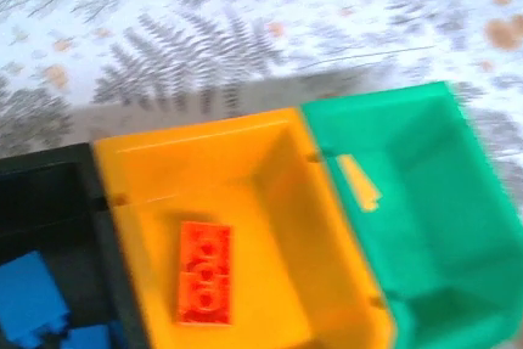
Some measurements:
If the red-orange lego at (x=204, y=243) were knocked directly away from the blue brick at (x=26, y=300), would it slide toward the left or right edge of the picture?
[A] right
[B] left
A
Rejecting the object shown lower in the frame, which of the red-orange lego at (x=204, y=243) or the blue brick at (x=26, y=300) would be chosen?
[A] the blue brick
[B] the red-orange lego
B
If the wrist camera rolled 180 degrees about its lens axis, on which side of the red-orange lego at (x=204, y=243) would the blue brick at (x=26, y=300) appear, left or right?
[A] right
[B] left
A
